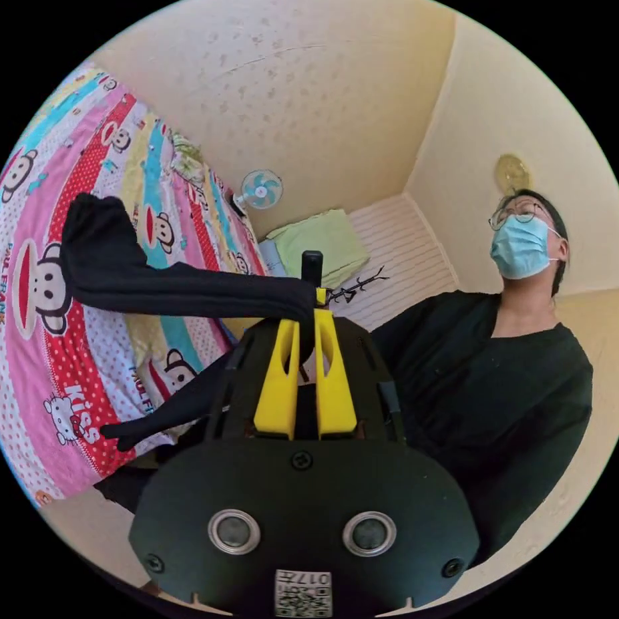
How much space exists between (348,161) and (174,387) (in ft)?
7.911

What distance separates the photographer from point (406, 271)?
2531 mm

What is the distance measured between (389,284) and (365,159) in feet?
5.583

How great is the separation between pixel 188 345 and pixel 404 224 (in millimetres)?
3113

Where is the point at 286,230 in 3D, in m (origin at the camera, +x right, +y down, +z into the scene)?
(-0.306, -1.028, 2.331)

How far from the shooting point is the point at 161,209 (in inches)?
22.95

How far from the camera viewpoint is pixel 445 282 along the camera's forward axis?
245.1cm

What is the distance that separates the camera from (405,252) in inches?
99.77

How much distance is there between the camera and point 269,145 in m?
1.265

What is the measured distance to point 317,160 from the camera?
1.595 m

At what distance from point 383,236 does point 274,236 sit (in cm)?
159.7

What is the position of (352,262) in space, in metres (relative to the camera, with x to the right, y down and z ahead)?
(0.548, -0.600, 2.337)

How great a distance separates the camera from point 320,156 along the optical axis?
1551 millimetres

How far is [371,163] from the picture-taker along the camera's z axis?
1810 mm

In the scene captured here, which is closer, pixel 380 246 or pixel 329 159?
pixel 329 159

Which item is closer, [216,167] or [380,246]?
[216,167]
